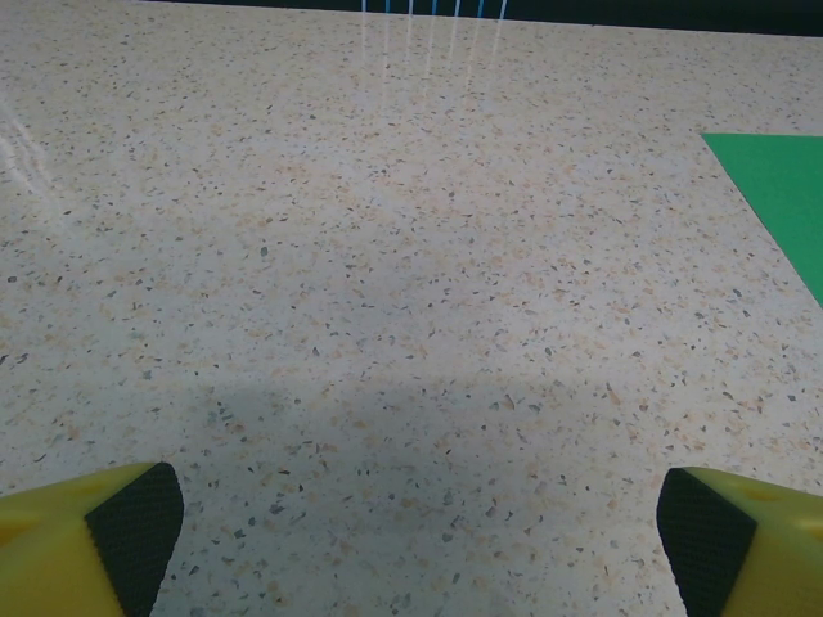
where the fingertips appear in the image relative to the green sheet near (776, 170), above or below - Below.
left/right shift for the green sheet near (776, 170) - Right 20 cm.
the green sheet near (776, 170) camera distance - 28 cm.
